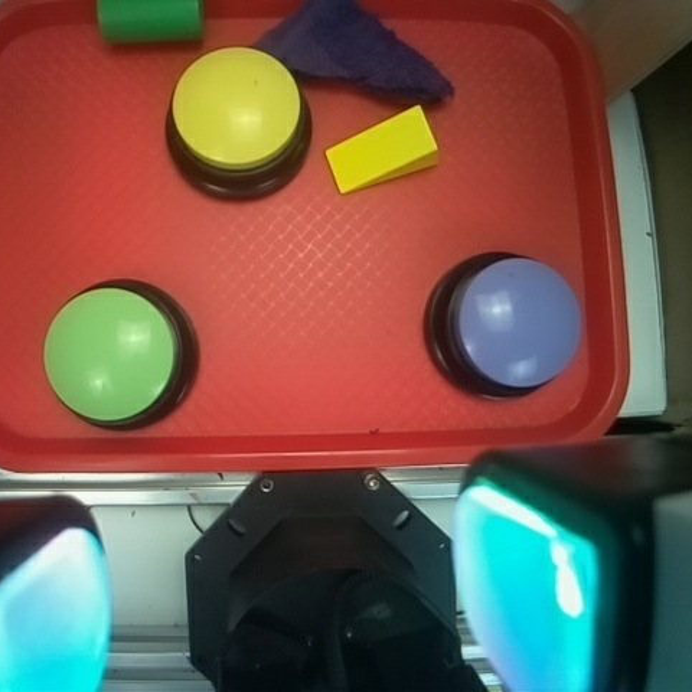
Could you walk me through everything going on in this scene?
A red tray holds three dome-shaped push buttons in yellow, green and blue, along with a yellow wedge-shaped block, a dark purple cloth and a green object at the top edge. Below the tray there is a black mechanical part, with glossy cyan-tinted gripper fingers at the lower left and right. Some metal rails and pale surfaces show around the tray.
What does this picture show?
It shows a robot gripper's view of a red tray with three colourful push buttons, a yellow block, a purple cloth and a green object on it.
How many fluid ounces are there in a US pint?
There are 16 US fluid ounces in a US pint.
Tell me the width of the yellow wedge near (385, 149) in the real world. I need it in mm.
33mm
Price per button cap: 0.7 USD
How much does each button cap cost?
Each button cap costs 0.7 USD.
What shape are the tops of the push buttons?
They are round and domed.
